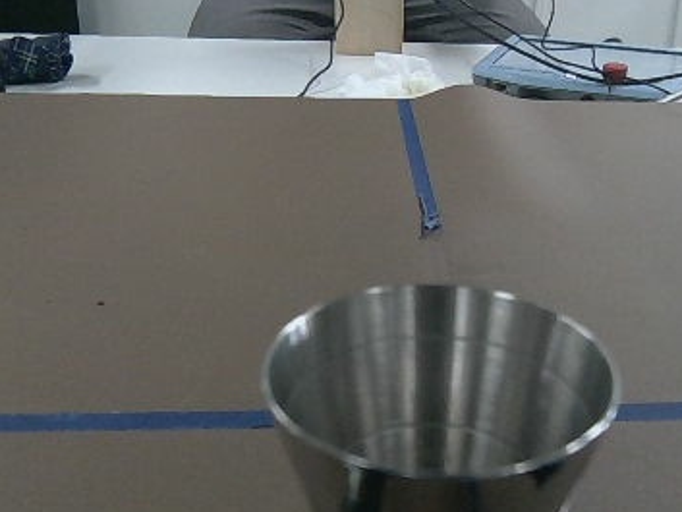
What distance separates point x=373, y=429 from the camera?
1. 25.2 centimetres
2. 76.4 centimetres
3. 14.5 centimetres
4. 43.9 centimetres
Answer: 3
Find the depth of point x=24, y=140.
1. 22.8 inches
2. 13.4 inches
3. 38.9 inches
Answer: 1
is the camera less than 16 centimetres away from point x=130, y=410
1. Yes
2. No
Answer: 2
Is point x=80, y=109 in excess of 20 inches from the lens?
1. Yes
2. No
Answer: 1
